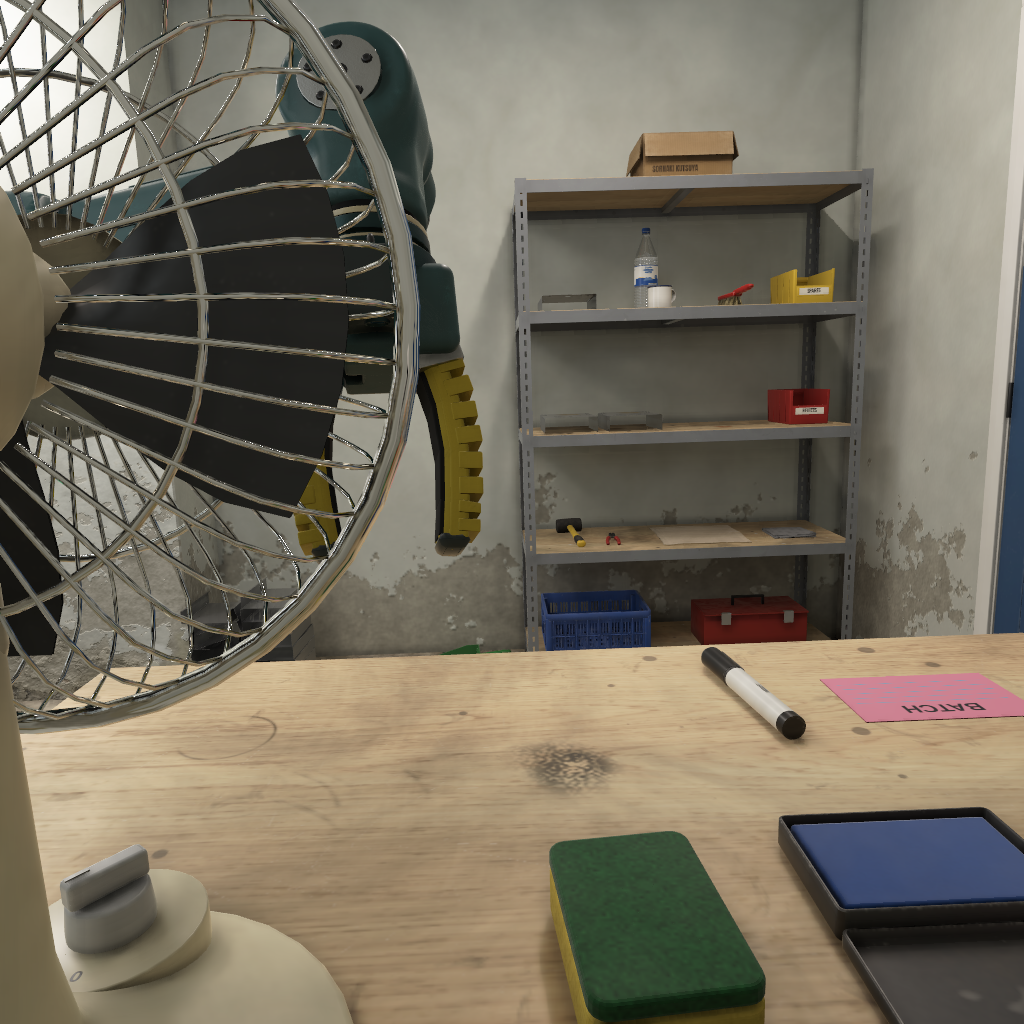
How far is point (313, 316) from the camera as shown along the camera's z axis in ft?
0.758

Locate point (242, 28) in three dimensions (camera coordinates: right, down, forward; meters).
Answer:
(-1.004, -1.801, 2.810)

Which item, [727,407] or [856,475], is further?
[727,407]

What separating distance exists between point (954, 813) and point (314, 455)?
1.228ft

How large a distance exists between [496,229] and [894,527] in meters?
1.875

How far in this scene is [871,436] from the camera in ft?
9.512

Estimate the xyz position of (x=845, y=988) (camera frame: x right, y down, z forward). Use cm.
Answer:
(13.2, 18.9, 29.9)

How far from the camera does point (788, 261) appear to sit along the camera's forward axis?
3.001m

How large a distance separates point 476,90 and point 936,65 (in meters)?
1.567

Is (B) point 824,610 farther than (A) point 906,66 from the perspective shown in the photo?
Yes

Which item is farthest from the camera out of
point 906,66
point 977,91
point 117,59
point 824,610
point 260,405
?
point 824,610

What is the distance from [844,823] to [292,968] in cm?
27.1

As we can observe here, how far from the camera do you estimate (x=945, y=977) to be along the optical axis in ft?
0.982

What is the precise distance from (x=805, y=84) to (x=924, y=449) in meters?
1.492

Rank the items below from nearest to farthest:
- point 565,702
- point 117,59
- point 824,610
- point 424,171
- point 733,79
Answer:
point 117,59 < point 424,171 < point 565,702 < point 733,79 < point 824,610

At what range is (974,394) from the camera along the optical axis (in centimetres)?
226.9

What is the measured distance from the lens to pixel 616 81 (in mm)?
2872

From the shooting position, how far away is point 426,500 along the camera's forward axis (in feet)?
10.271

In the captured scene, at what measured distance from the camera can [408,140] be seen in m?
0.382

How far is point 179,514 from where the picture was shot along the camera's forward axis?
200 millimetres

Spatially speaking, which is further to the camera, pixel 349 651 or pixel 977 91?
pixel 349 651

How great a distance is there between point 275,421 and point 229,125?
3.170 m

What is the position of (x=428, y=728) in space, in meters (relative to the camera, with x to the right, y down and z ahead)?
(-0.059, 0.154, 0.536)
